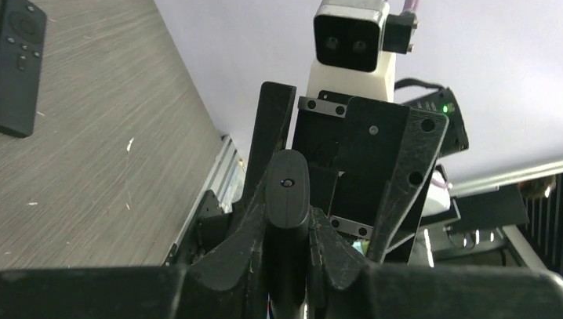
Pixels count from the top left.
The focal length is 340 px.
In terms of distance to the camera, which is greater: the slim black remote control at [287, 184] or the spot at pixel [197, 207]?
The spot at pixel [197, 207].
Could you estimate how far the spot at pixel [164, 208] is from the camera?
~506 mm.
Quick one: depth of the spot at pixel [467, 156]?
~795 mm.
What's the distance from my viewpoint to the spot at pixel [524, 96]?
~711 mm.
